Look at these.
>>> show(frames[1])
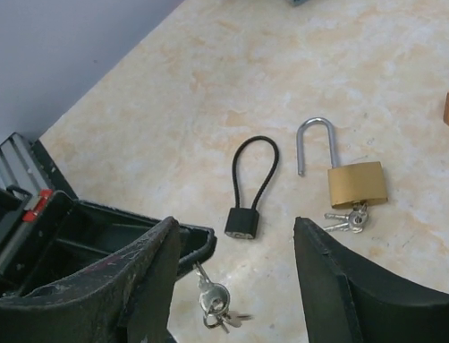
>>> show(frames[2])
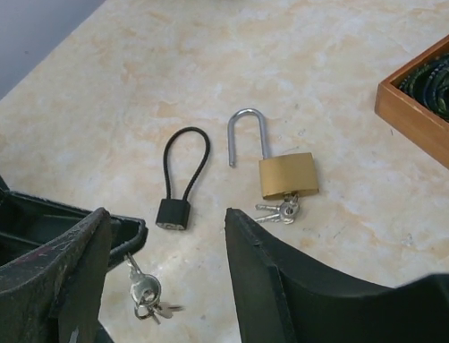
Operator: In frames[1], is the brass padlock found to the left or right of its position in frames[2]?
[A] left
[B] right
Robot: [B]
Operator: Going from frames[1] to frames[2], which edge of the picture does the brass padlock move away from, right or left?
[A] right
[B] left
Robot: [A]
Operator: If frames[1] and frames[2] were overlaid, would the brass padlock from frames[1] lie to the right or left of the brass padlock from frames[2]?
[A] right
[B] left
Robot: [A]
